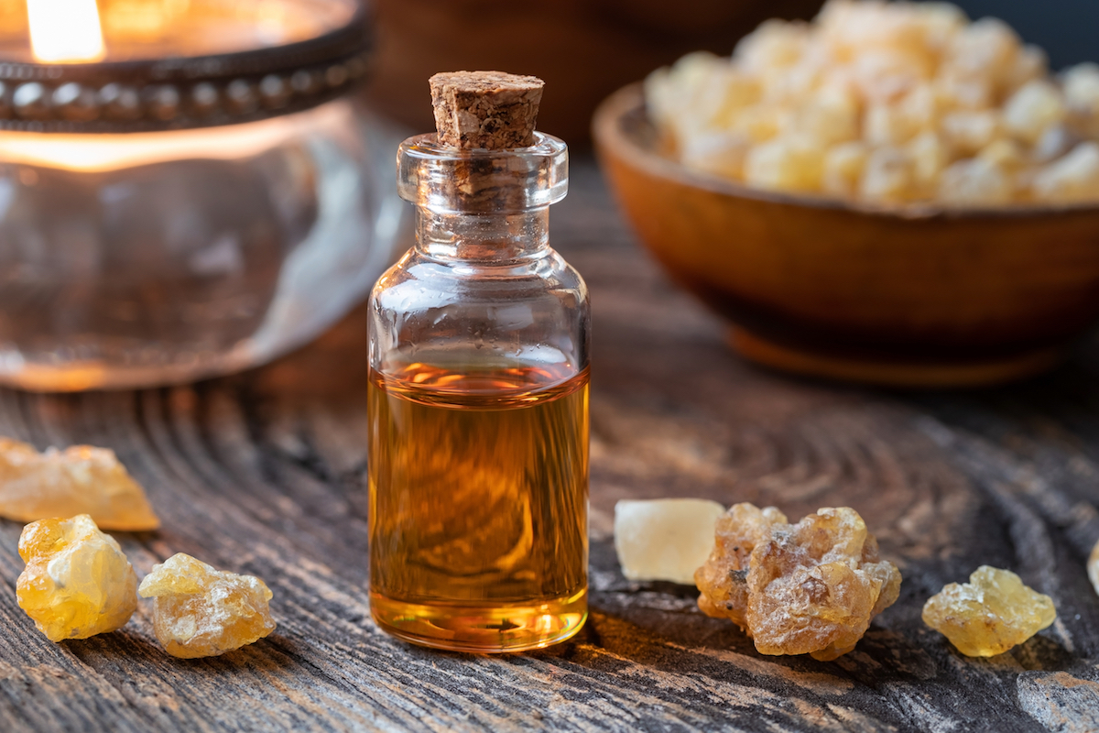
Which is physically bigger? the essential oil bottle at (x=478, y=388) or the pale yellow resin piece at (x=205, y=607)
The essential oil bottle, I'd say.
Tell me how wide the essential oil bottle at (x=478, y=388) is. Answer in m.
Around 0.024 meters, I'd say.
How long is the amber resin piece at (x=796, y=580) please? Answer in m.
It comes to about 0.022 meters.
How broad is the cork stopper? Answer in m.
Maybe 0.011 meters.
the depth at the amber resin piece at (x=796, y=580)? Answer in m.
It's about 0.208 meters away.
